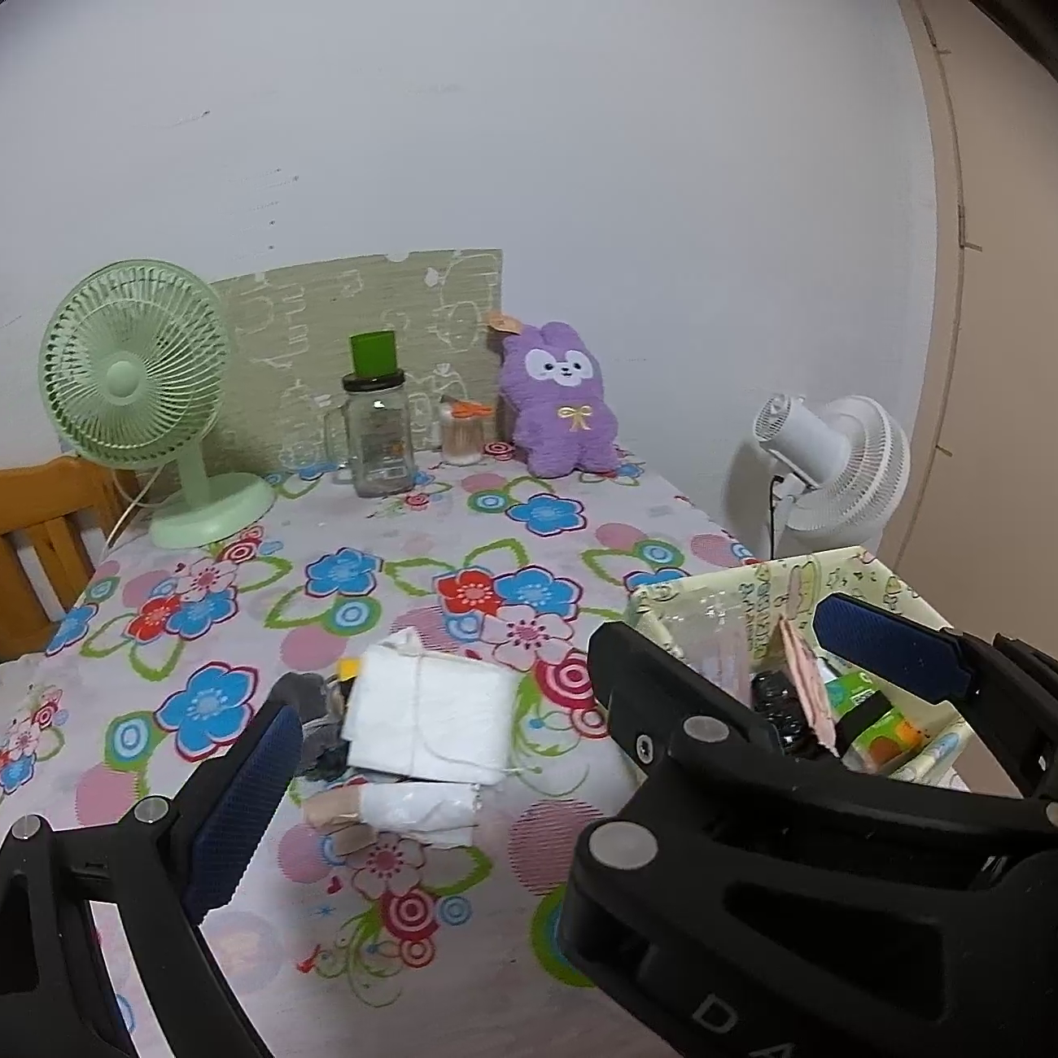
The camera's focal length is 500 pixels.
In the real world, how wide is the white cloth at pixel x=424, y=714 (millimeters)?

about 88 mm

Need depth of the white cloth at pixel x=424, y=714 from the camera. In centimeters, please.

about 25.8 cm

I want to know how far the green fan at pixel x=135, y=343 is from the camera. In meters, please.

about 0.334 m

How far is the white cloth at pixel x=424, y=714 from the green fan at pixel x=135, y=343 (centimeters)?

about 40.3 cm

